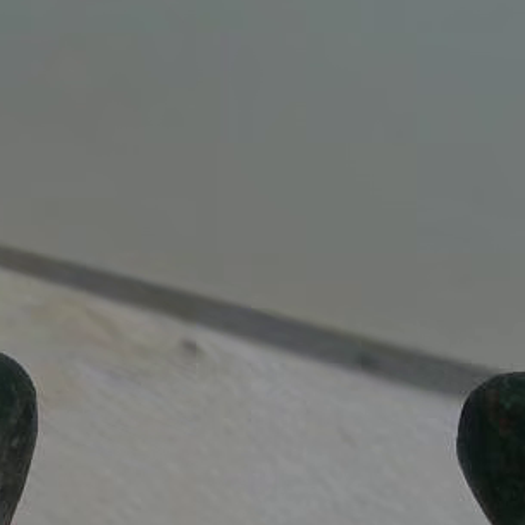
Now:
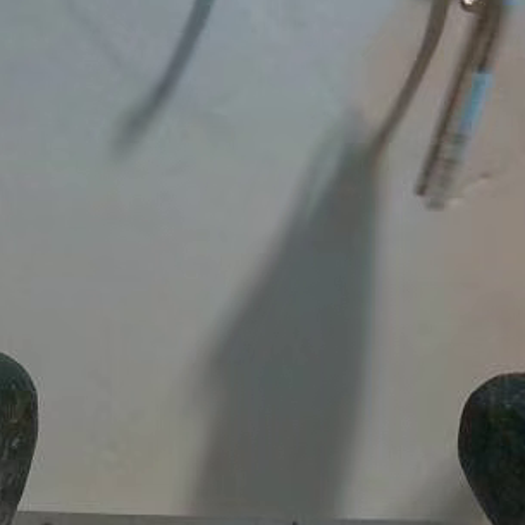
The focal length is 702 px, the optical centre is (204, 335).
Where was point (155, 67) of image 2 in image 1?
out of view
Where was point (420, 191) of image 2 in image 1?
out of view
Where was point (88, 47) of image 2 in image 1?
out of view
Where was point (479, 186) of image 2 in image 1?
out of view
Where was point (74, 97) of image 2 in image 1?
out of view
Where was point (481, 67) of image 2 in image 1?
out of view
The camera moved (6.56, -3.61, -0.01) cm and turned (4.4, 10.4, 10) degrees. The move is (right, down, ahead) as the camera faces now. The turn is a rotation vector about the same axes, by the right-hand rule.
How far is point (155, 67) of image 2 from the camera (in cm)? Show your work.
Same point in image 1: out of view, so can't triangulate
Depth by eye ≈ 17.7 cm
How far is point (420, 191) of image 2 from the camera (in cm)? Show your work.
Same point in image 1: out of view, so can't triangulate
Depth by eye ≈ 20.3 cm
